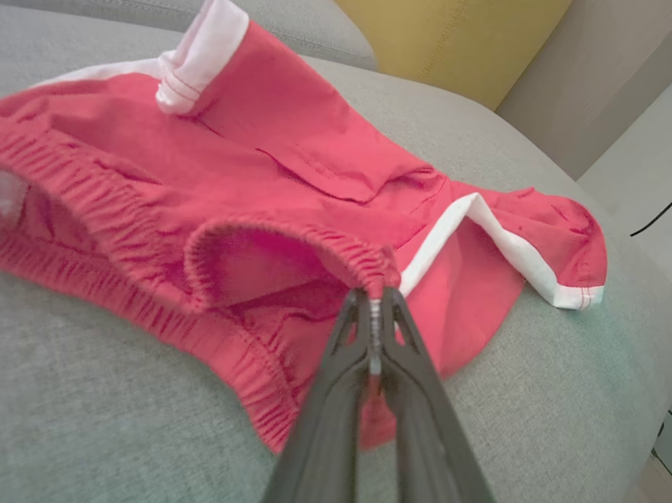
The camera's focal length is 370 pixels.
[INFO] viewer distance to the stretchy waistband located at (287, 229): 111 mm
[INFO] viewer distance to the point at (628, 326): 301 mm
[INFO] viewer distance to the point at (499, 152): 415 mm
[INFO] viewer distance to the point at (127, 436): 114 mm
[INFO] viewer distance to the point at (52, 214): 142 mm
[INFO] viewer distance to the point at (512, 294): 226 mm
